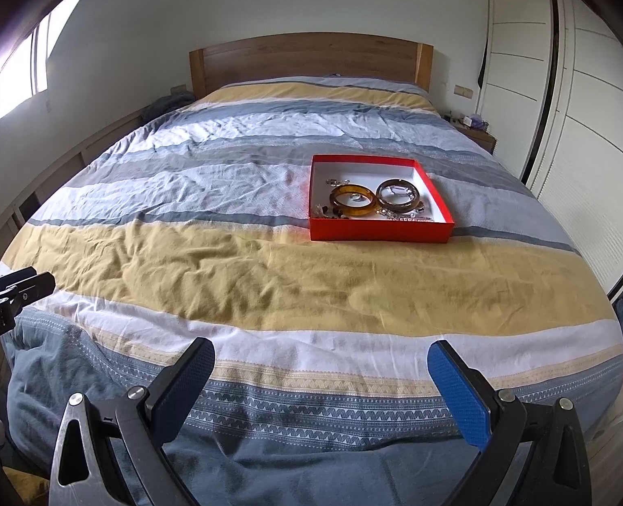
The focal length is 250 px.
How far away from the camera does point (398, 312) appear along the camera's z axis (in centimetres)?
25.1

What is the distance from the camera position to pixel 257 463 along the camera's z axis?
0.142 metres

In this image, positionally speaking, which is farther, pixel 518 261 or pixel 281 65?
pixel 281 65

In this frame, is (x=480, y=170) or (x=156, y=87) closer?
(x=480, y=170)

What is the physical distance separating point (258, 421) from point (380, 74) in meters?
2.014

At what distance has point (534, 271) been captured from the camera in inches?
10.88

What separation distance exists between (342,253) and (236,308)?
144mm

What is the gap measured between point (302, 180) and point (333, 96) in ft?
3.659

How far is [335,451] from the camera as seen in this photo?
155 mm

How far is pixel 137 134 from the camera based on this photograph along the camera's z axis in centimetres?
92.9

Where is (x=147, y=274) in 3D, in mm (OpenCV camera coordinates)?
(-225, 26, 289)

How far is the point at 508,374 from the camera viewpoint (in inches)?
6.94

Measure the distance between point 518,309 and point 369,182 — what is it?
1.098 ft

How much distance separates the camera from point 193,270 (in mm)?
297

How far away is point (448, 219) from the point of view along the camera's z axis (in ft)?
1.053

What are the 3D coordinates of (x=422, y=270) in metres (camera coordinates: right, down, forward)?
(0.136, 0.021, 0.286)

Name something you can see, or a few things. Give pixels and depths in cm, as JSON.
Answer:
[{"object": "duvet", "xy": [242, 272], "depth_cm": 29.3}]

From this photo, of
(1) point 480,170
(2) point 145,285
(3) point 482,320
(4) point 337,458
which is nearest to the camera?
(4) point 337,458
